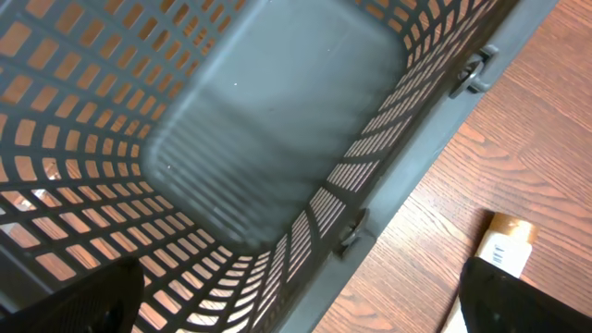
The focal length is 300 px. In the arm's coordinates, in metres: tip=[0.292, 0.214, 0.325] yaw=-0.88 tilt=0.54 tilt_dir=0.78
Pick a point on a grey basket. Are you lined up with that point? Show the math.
Grey basket: at (277, 139)
Spot straight below the gripper: (309, 211)
Gap right in the image ≈ -0.044 m
Gap up in the image ≈ 0.099 m
Image right, in the arm's axes = (cos(yaw), sin(yaw)) = (cos(-0.88), sin(-0.88)) = (0.637, -0.771)
Image up, in the arm's axes = (-sin(yaw), cos(yaw)) = (0.771, 0.637)
Move = gap right * image right + gap up * image up = -0.044 * (0.637, -0.771) + 0.099 * (0.771, 0.637) = (0.048, 0.097) m
Goal = tip + move = (0.292, 0.214) + (0.048, 0.097) = (0.340, 0.311) m
Length of the move = sqrt(0.048^2 + 0.097^2) = 0.108 m
Lined up (within 0.02 m)? 0.108 >= 0.02, so no
